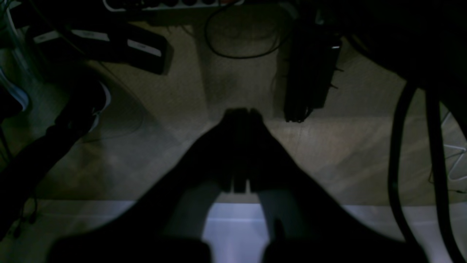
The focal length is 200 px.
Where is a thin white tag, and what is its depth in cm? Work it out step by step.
Position in the image: (133, 44)
Opposite edges: (127, 42), (161, 53)
Apparent size = sqrt((161 - 127)**2 + (53 - 42)**2) = 36 px
Physical size ~ 9.6 cm
Distance = focal length * physical size / apparent size = 200 * 9.6 / 36 = 53.3 cm
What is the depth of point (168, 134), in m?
0.830
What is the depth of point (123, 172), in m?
1.013
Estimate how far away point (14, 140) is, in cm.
86.9
